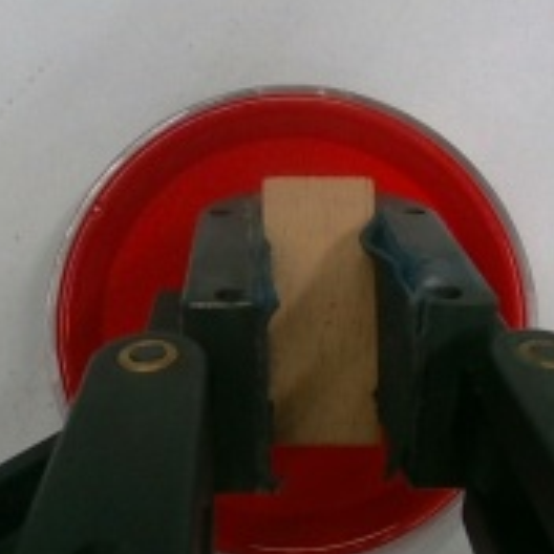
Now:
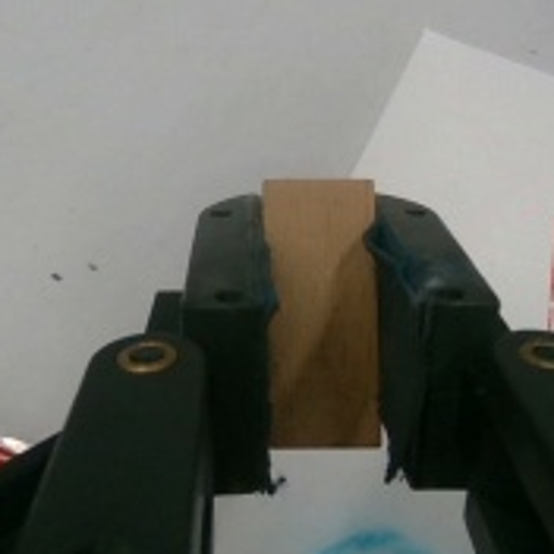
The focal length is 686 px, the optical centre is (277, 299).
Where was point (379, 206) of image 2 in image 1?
on the gripper
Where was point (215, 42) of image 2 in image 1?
out of view
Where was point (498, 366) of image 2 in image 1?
on the gripper
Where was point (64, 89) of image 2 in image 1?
out of view
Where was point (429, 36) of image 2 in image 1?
out of view
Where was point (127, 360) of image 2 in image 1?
on the gripper
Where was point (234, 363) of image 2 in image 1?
on the gripper
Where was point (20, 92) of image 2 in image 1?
out of view
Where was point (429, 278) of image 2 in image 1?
on the gripper
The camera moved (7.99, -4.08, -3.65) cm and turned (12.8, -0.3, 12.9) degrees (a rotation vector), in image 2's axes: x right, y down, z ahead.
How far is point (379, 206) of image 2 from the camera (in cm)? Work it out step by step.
In image 1: it moves with the camera, so can't triangulate
Estimated depth ≈ 10.3 cm
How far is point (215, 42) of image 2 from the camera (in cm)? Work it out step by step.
In image 1: out of view, so can't triangulate
Estimated depth ≈ 20.1 cm
